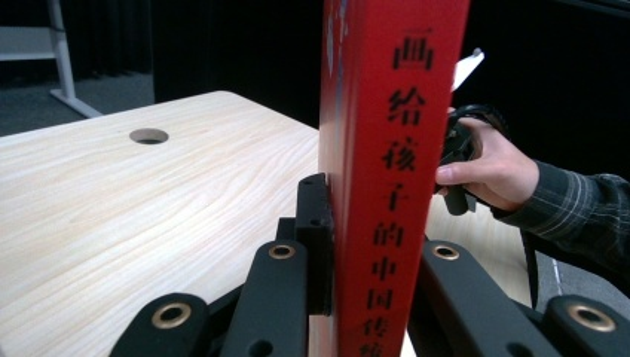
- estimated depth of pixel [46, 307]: 228 mm.
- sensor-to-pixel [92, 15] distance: 2041 mm.
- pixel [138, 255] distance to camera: 284 mm.
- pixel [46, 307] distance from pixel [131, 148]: 235 mm.
